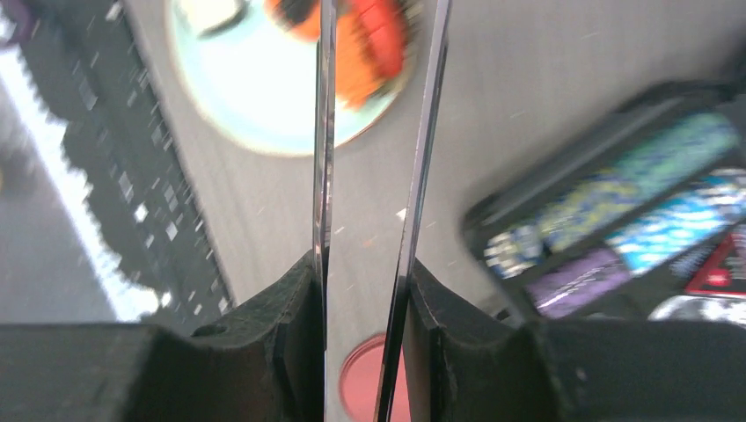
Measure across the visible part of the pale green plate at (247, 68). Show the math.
Real span ≈ 11.0 cm
Edge pixels: (180, 78), (314, 78)
Span in pixels = 314 - 180 = 134 px
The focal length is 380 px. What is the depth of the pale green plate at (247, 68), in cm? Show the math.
Distance = focal length · real span / span in pixels = 380 · 11.0 / 134 = 31.2 cm
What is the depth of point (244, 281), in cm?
39.0
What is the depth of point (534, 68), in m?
0.313
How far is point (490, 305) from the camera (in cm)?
38.1
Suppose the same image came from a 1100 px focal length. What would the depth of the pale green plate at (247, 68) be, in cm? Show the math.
Distance = focal length · real span / span in pixels = 1100 · 11.0 / 134 = 90.3 cm
